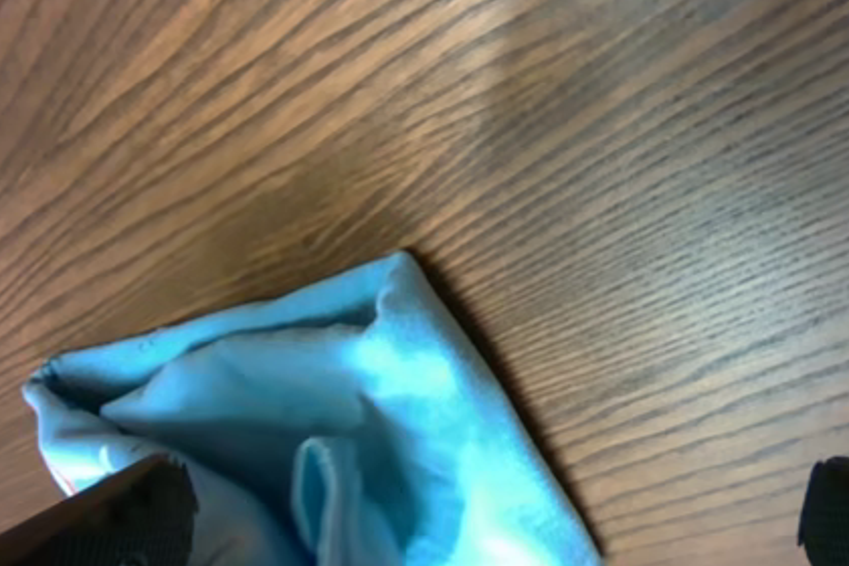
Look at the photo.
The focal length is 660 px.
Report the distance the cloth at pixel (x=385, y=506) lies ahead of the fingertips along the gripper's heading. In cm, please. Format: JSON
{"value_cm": 10.0}
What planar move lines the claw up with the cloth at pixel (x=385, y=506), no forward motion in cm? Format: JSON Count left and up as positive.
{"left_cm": 4.0, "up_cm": -10.7}
